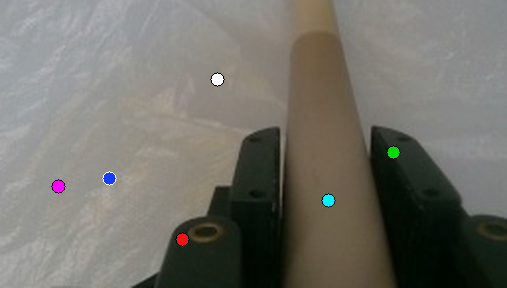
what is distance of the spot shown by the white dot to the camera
16.1 cm
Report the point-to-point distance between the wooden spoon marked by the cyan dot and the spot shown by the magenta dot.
10.0 cm
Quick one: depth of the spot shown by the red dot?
7.0 cm
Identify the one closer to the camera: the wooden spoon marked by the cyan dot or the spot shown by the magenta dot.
the wooden spoon marked by the cyan dot
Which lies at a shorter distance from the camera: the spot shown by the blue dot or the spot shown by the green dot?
the spot shown by the green dot
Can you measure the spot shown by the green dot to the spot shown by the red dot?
4.6 cm
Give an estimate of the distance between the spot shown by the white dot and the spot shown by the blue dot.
5.2 cm
